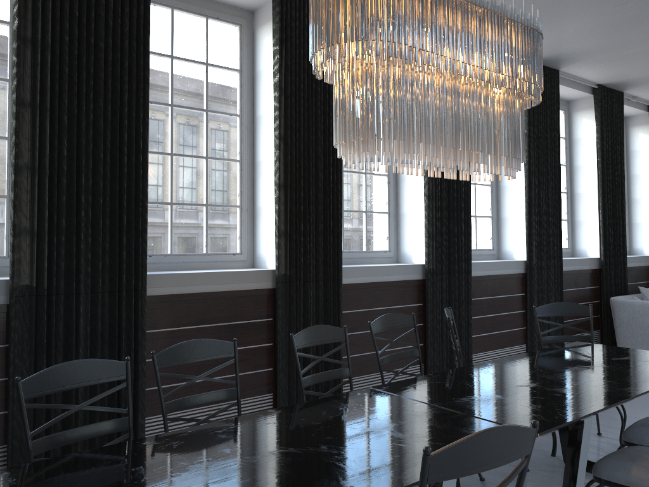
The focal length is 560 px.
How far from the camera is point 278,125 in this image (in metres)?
3.96

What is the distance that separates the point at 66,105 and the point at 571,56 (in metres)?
4.90

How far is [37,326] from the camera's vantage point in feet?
9.84

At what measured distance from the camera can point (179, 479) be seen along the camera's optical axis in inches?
64.8

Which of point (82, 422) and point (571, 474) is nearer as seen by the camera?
point (571, 474)

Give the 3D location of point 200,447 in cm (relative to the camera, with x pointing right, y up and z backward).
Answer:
(-42, -77, -191)

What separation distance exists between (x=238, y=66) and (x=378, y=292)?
2.09 m

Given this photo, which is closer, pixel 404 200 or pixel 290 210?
pixel 290 210

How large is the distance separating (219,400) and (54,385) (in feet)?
2.48

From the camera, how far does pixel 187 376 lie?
2519 millimetres

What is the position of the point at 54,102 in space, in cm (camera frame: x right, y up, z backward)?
(-148, 65, -308)

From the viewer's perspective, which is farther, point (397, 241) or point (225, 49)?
point (397, 241)

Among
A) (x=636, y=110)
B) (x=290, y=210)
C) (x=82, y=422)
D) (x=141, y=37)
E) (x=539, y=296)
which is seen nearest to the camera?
(x=82, y=422)

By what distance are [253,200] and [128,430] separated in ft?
7.75

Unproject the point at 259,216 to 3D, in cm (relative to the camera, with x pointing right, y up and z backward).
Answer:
(-49, 3, -422)

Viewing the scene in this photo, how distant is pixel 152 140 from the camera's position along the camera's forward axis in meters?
3.86

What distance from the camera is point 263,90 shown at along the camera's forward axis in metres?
4.21

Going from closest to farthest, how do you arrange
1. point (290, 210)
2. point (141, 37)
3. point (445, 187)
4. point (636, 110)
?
point (141, 37) < point (290, 210) < point (445, 187) < point (636, 110)

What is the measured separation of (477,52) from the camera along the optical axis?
7.38 feet

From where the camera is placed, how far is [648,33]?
5.18m

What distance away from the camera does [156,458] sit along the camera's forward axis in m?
1.81

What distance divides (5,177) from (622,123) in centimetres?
686

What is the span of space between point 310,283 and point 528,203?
9.46 ft
